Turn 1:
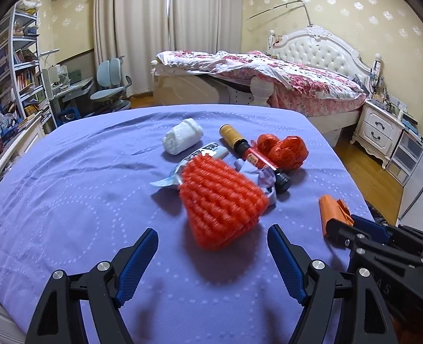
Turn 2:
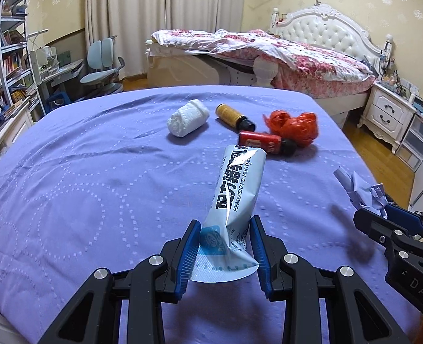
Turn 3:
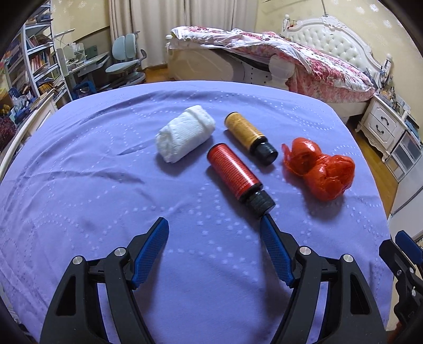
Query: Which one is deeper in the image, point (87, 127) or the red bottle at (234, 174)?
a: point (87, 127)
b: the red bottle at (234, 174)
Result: a
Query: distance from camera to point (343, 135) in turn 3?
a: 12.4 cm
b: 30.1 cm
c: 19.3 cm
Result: c
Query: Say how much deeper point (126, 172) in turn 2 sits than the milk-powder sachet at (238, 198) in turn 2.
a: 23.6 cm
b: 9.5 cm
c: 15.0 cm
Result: b
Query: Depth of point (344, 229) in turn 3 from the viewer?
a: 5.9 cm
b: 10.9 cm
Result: b
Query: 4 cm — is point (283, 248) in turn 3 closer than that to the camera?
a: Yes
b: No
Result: b
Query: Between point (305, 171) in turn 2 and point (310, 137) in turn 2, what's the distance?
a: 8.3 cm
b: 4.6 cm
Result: b
